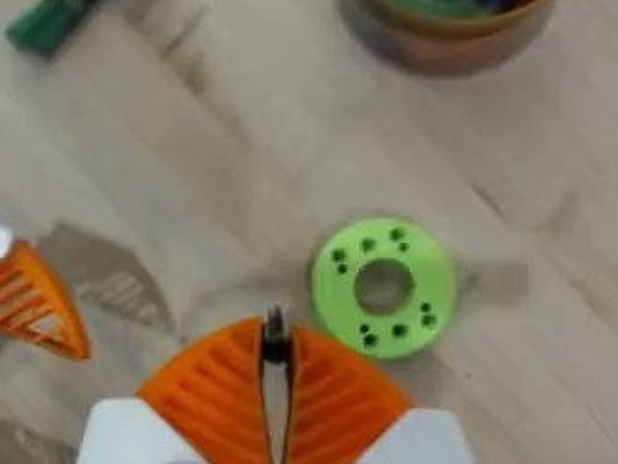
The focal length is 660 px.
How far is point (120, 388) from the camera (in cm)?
44.4
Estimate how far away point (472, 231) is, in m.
0.425
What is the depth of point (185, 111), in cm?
42.7
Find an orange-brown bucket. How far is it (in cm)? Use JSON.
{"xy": [437, 44], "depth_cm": 41.6}
